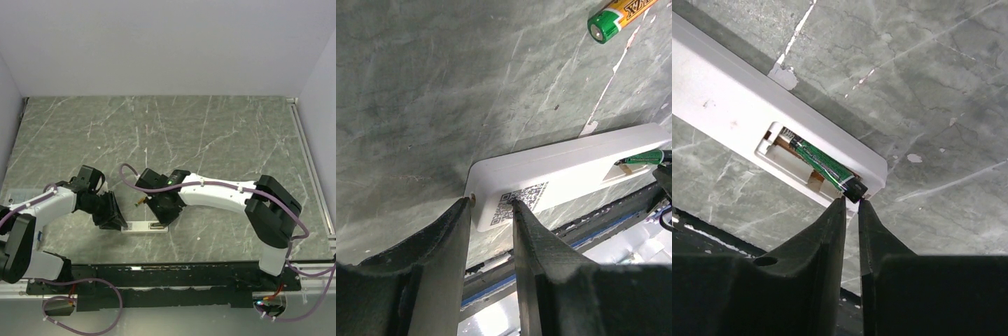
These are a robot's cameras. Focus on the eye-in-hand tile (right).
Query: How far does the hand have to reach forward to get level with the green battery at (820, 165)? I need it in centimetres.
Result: 1.2 cm.
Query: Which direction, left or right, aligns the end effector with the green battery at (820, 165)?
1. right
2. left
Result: 2
